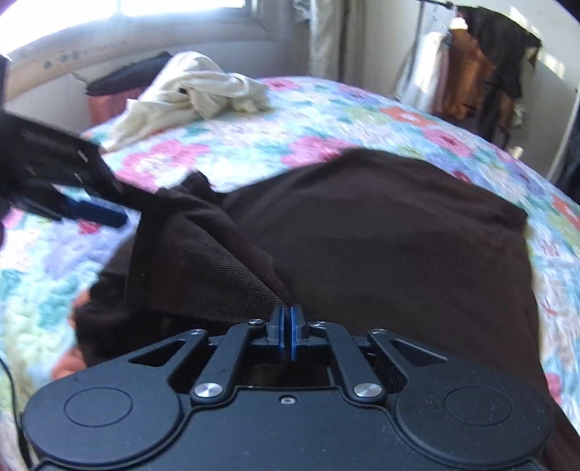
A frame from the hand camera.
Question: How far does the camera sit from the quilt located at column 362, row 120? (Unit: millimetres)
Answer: approx. 586 millimetres

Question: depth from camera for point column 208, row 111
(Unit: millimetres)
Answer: approx. 502 millimetres

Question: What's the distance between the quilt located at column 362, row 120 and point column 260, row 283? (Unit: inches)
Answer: approx. 23.0 inches

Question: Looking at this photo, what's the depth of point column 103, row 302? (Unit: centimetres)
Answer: approx. 18.8 centimetres

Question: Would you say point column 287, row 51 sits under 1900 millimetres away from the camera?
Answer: yes

